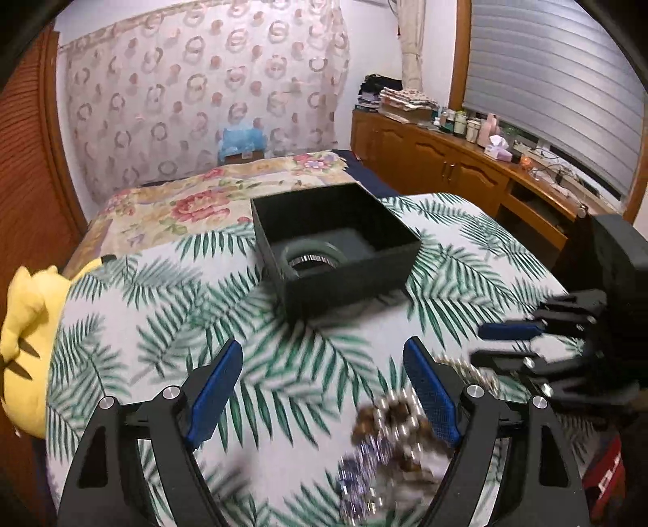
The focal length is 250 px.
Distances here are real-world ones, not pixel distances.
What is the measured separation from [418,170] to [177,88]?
1836 mm

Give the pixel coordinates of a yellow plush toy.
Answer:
(24, 328)

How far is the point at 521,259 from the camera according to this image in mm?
296

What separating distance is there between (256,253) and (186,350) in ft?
0.434

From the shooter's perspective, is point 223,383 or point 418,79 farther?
point 418,79

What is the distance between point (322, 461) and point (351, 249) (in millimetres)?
219

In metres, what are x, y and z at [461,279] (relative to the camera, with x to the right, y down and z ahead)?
(0.161, 0.004, 0.259)

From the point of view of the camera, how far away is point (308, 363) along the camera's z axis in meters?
0.185

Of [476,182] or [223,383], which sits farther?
[476,182]

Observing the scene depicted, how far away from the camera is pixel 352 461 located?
0.120 meters

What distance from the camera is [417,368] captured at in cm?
9.3

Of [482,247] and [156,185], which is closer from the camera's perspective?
[482,247]

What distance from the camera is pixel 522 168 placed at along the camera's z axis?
38.61 inches

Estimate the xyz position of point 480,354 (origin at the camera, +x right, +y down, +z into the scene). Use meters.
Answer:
(0.115, 0.058, 0.151)

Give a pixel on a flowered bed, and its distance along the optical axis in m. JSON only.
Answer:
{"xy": [211, 199], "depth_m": 0.967}

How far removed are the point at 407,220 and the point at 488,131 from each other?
1.360 meters

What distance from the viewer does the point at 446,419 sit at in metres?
0.063

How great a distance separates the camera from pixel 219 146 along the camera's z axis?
1.657 m

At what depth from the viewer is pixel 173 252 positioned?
268 mm

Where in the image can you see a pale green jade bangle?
(312, 253)

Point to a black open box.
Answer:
(344,260)
